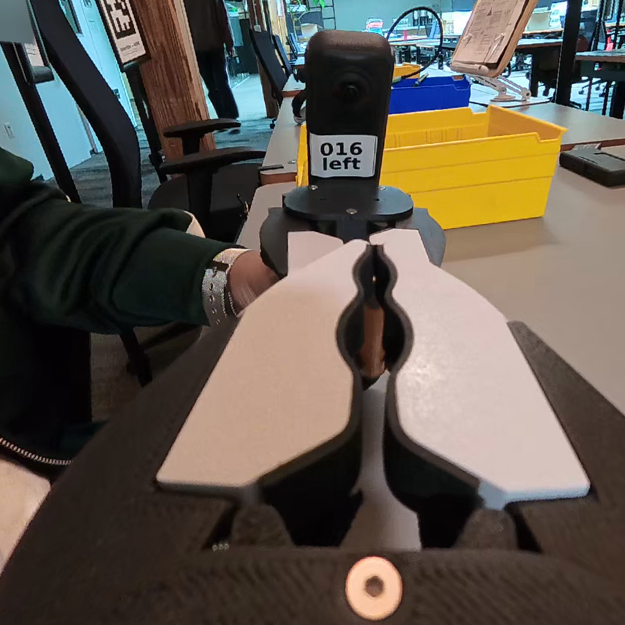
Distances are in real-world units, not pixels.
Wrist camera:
| dist the point at (226, 96) to the point at (326, 368) | 348.6 centimetres. |
| distance the point at (101, 104) to the point at (356, 113) | 106.2 centimetres. |
| camera range to the point at (592, 29) | 364.5 centimetres. |
| the point at (466, 505) camera distance | 6.8 centimetres. |
| sensor-to-point at (226, 96) distance | 316.9 centimetres. |
| distance from camera to the point at (101, 104) | 109.6 centimetres. |
| greater camera distance (the point at (326, 368), the point at (356, 113)) | The point at (356, 113). |
| the point at (369, 392) z-depth | 30.4 centimetres. |
